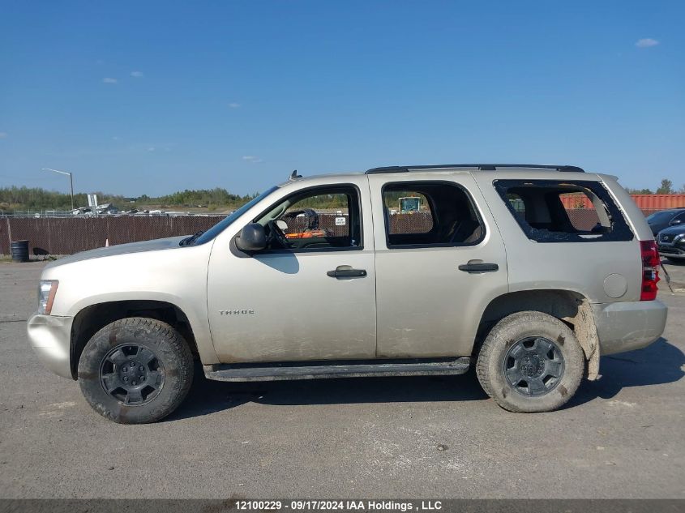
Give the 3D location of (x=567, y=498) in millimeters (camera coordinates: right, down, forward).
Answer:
(1324, 1429, 3168)

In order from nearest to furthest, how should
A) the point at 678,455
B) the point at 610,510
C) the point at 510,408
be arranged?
the point at 610,510 < the point at 678,455 < the point at 510,408

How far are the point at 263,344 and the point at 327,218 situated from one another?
145 inches

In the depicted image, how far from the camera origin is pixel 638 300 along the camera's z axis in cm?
445

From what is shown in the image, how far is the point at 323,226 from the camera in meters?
7.13

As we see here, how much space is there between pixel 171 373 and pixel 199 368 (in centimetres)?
130

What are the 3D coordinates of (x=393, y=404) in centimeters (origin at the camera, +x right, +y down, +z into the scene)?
(44, 129, 466)

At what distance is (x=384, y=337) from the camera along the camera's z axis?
432cm

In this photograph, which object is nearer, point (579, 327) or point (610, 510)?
point (610, 510)

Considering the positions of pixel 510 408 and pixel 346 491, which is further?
pixel 510 408

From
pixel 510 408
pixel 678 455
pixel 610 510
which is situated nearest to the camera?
pixel 610 510

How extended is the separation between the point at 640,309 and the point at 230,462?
3.44 meters

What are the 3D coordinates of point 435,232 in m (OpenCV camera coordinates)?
(1.01, -0.25, 5.82)

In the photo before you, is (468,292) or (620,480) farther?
(468,292)

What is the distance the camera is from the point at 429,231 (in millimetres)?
6012

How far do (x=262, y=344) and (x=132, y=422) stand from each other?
1.22 metres

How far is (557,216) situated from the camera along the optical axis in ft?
18.6

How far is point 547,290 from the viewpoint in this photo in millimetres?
4527

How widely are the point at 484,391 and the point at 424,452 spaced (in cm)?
125

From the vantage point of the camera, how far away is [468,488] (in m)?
3.30

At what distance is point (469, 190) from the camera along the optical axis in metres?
4.54

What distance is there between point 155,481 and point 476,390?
290cm

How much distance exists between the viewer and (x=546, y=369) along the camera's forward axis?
14.5 ft
